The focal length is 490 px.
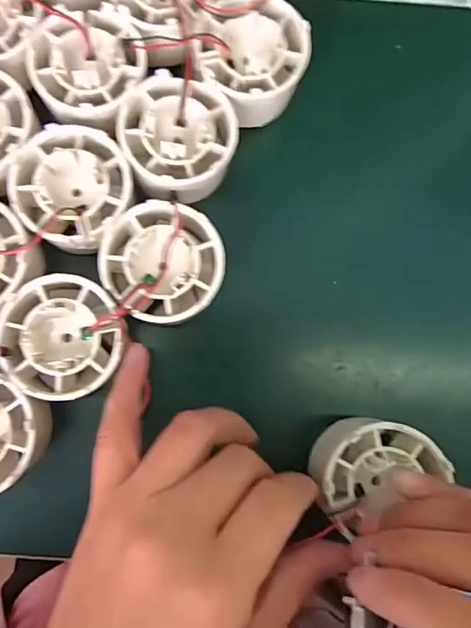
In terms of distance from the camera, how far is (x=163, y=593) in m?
0.147

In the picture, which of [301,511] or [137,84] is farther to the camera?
[137,84]

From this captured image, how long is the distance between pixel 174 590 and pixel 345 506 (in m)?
0.086

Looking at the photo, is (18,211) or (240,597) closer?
(240,597)

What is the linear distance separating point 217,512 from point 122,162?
146 mm

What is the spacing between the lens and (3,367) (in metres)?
0.192

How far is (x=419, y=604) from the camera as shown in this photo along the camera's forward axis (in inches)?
6.09

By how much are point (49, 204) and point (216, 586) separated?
0.523 ft

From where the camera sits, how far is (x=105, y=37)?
0.712ft

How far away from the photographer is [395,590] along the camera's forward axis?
159 millimetres

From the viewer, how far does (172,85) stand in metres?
0.214

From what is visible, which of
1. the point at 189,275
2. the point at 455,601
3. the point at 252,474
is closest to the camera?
the point at 455,601

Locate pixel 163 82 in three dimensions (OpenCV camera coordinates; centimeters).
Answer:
(-3.3, -10.4, 21.2)

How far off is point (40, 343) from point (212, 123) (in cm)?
12.4

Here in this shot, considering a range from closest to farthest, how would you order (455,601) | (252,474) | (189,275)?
1. (455,601)
2. (252,474)
3. (189,275)

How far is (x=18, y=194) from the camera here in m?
0.203

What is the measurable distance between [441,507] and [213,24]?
0.725 ft

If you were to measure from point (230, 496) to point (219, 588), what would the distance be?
1.14 inches

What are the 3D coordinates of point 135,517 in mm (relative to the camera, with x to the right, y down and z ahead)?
(-34, 68, 164)

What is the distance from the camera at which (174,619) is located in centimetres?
14.4

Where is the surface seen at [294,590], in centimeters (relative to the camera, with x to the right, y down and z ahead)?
(2.0, 9.9, 18.1)

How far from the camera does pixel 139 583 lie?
0.150m

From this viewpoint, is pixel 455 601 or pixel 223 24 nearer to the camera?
pixel 455 601
